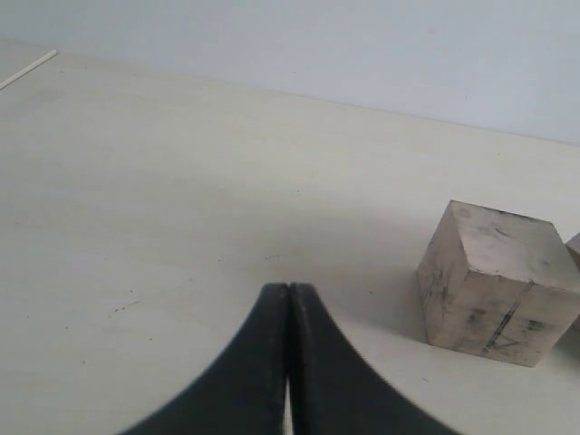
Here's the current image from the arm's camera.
How far away from the viewer does the spot at (563, 339) sit (cm)? A rough figure will do.
35
Along the viewing direction, how far away is the spot at (244, 116) (cm)? A rough figure will do.
59
Is it the case that the spot at (13, 341) is closer to the camera than the spot at (530, 16)? Write 1 for yes and 0 for no.
1
Is the spot at (333, 207) more in the foreground than the spot at (526, 144)? Write 1 for yes and 0 for no.
1
Give me the range from the camera to the spot at (560, 169). (in cm) A rough figure will do.
59
I want to know how far the spot at (333, 207) is from the spot at (530, 16). (in cm) A rough figure will do.
38
